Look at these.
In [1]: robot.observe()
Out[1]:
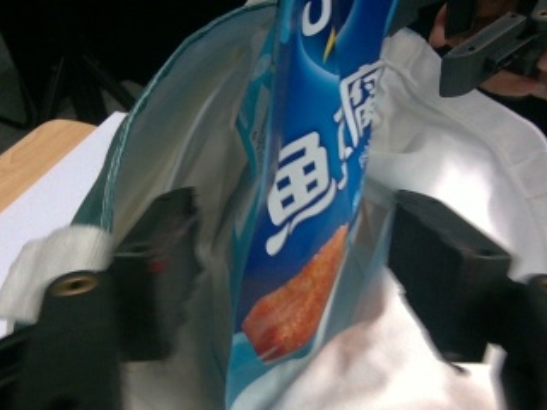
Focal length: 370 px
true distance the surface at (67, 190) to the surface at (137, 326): 30 cm
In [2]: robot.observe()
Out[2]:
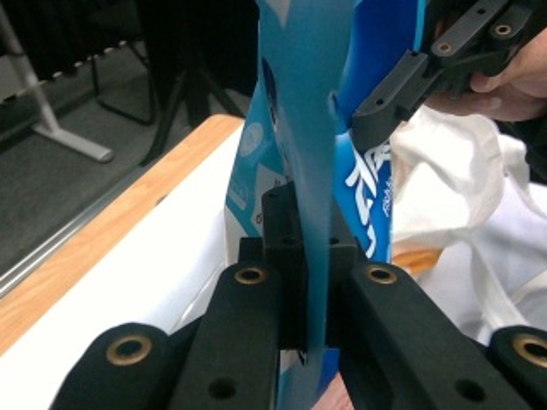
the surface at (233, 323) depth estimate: 6 cm
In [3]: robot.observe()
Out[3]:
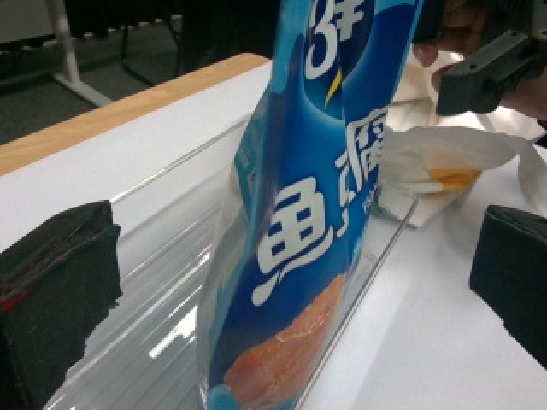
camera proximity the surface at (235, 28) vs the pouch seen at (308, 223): the pouch seen at (308, 223)
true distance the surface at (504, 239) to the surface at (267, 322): 9 cm
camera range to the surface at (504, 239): 7 cm
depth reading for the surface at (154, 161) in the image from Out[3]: 39 cm
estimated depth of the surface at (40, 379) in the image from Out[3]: 6 cm
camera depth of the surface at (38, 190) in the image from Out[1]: 32 cm
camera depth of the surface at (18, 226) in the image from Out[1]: 29 cm
